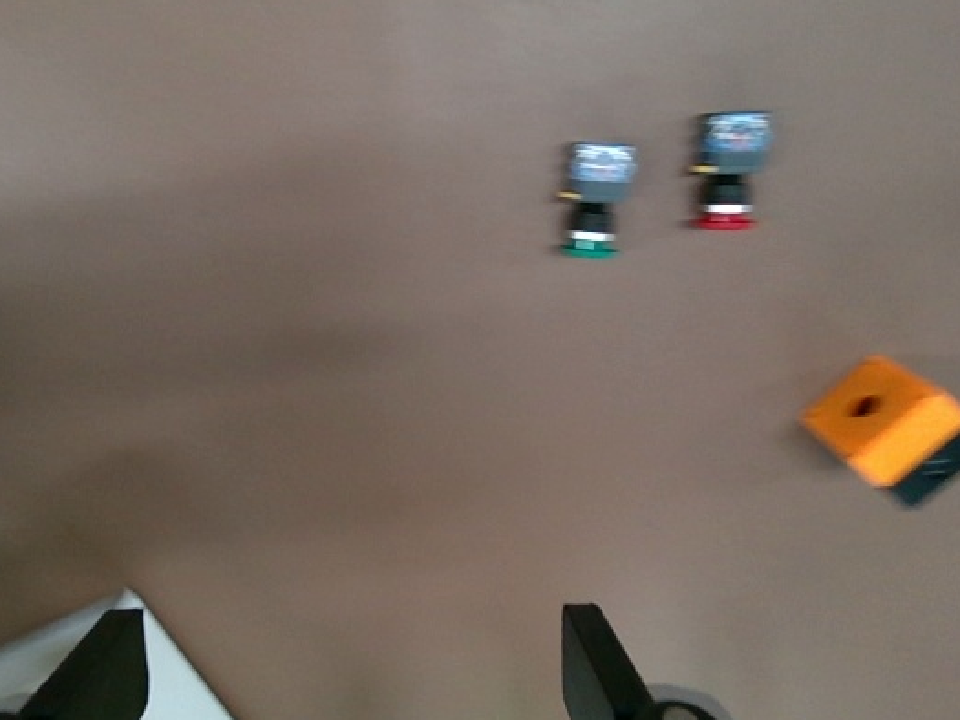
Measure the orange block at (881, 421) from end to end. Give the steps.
Real size ≈ 7.6 cm
Opposite edges: (839, 457), (929, 382)
Size in pixels = √((929 − 839)² + (457 − 382)²) = 117 px
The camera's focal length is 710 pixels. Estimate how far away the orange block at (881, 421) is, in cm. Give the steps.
Distance from the camera = focal length × real size / size in pixels = 710 × 7.6 / 117 = 46.1 cm
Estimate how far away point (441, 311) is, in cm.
54.2
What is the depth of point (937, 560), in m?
0.607
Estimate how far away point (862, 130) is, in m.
0.487
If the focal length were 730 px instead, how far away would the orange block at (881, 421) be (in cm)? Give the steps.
Distance from the camera = focal length × real size / size in pixels = 730 × 7.6 / 117 = 47.4 cm
